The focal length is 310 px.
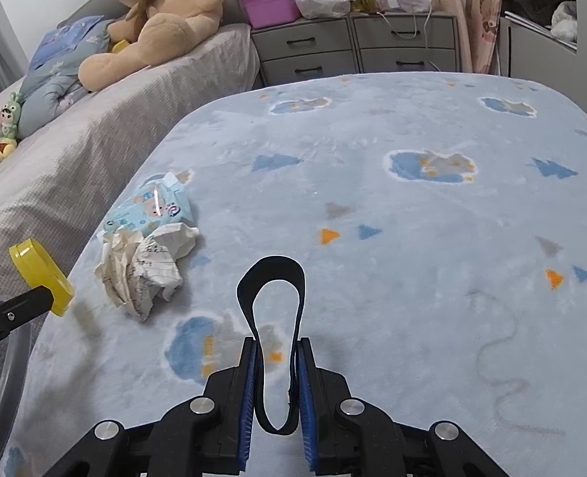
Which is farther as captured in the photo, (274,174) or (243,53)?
(243,53)

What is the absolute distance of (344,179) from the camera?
0.884 ft

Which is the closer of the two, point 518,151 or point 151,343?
point 151,343

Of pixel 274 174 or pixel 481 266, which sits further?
pixel 274 174

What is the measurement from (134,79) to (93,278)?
2.818 ft

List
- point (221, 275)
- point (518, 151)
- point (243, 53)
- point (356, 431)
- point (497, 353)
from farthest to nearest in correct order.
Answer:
1. point (243, 53)
2. point (518, 151)
3. point (221, 275)
4. point (497, 353)
5. point (356, 431)

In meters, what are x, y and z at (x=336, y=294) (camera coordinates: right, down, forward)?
(0.027, 0.034, 0.191)

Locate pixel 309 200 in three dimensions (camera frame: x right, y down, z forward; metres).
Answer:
(0.013, -0.032, 0.260)

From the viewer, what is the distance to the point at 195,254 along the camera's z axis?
0.246 m

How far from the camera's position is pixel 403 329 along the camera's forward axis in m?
0.164

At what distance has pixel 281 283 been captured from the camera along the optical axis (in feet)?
0.679

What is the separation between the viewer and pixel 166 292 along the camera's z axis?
8.20 inches

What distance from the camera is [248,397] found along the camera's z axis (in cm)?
8.0

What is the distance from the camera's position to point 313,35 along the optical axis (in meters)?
1.189

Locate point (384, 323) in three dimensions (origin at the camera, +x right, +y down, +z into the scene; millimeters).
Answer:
(53, 48, 169)

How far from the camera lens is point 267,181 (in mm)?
293

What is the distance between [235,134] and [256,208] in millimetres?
171

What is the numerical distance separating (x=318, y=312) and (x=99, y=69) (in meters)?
1.308

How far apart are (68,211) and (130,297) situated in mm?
463

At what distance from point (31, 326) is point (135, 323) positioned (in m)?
0.168

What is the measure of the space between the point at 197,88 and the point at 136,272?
0.900 metres

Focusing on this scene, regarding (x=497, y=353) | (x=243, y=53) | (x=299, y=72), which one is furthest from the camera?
(x=299, y=72)

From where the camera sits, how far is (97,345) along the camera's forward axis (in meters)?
0.201
